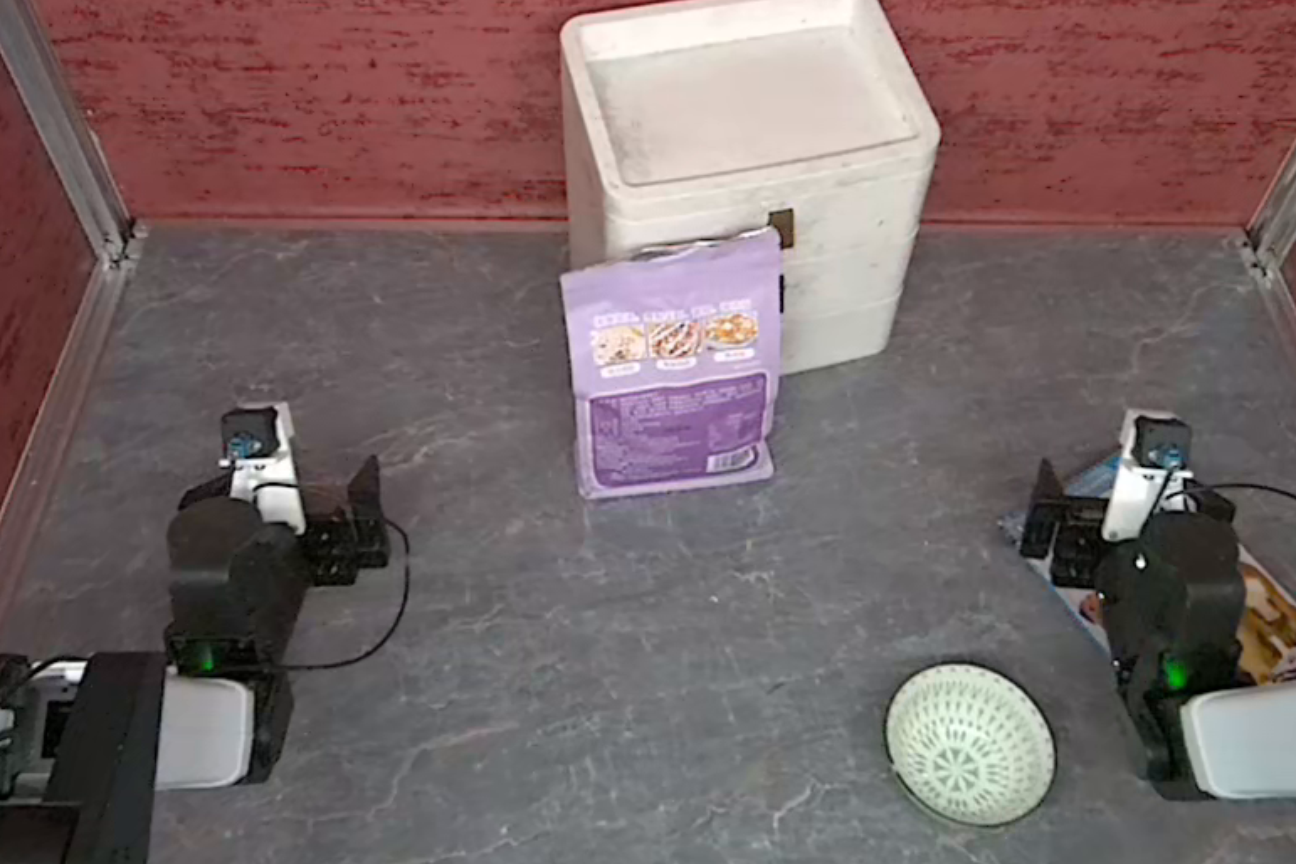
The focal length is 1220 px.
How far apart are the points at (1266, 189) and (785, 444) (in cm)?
58.3
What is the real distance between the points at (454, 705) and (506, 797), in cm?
8.1
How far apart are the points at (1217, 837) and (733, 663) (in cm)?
36.0
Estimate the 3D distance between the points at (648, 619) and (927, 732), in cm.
22.7
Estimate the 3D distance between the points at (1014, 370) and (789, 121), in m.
0.339
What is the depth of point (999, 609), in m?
0.974
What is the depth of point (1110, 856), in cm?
85.7
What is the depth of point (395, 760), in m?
0.889
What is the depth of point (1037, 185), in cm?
123.1
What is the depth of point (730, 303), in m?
0.939
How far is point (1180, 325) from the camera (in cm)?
117.0
